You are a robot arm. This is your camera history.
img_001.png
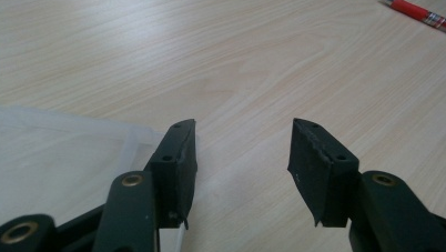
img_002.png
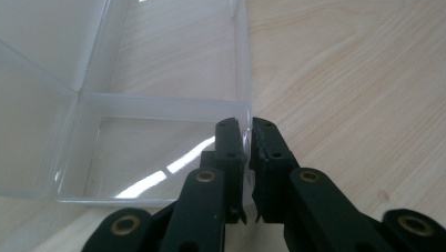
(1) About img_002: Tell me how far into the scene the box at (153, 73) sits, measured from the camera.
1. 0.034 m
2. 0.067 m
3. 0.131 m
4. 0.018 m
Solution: 3. 0.131 m
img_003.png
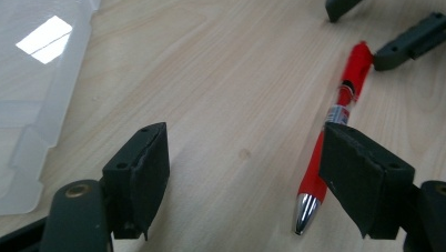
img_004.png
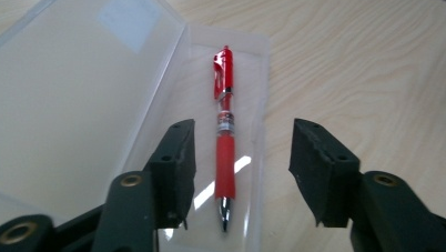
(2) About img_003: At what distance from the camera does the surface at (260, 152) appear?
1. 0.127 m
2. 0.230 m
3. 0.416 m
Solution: 1. 0.127 m
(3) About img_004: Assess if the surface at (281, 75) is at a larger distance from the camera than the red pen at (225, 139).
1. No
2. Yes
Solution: 2. Yes
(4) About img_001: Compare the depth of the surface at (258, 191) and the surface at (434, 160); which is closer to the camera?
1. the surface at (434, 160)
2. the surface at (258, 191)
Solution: 2. the surface at (258, 191)
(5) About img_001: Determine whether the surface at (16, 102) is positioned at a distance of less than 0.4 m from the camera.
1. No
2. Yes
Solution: 2. Yes
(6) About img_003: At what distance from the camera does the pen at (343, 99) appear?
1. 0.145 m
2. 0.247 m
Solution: 1. 0.145 m
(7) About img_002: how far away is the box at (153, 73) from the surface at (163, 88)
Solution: 0.011 m
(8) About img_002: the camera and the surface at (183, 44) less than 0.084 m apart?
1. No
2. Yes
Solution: 1. No
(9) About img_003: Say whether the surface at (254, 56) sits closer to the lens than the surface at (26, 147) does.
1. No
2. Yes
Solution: 1. No
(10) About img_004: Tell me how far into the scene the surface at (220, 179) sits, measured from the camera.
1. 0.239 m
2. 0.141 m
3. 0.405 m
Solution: 2. 0.141 m
